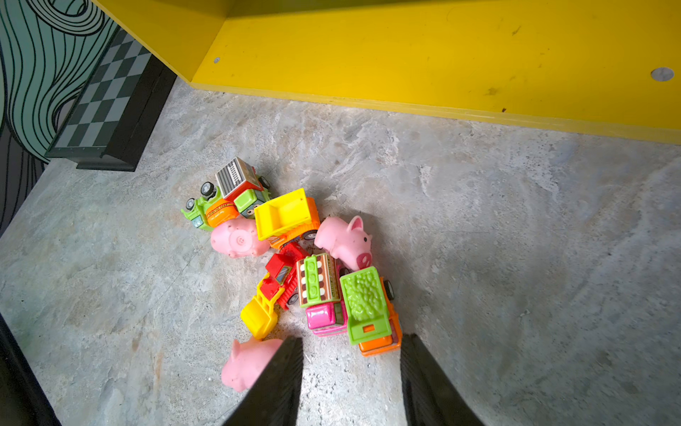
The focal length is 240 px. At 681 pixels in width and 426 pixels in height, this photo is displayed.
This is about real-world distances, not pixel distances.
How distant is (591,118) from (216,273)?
30.1cm

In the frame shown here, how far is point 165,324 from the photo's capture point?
0.738ft

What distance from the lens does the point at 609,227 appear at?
0.448ft

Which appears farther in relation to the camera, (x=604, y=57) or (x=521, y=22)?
(x=521, y=22)

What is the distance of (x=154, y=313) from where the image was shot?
23.4 cm

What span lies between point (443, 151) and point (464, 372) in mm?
137

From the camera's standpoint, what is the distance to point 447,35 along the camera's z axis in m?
0.195

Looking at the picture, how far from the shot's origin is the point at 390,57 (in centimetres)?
21.2

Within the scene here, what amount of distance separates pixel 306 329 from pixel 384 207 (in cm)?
10.4

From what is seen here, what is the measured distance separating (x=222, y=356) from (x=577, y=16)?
353 millimetres

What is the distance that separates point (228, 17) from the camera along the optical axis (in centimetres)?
33.0

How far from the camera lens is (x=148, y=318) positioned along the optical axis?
234 mm

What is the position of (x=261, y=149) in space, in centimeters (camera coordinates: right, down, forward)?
(-8.8, -5.8, 24.7)

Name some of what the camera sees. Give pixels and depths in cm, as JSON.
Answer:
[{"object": "pig", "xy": [247, 361], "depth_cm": 15.8}, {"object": "orange-green truck", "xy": [369, 310], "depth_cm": 14.1}]

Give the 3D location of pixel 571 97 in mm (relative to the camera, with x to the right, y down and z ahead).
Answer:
(144, -67, 152)

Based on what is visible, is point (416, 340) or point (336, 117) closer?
point (416, 340)

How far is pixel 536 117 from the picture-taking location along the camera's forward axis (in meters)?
0.159

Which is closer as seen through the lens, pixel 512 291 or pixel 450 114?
pixel 512 291
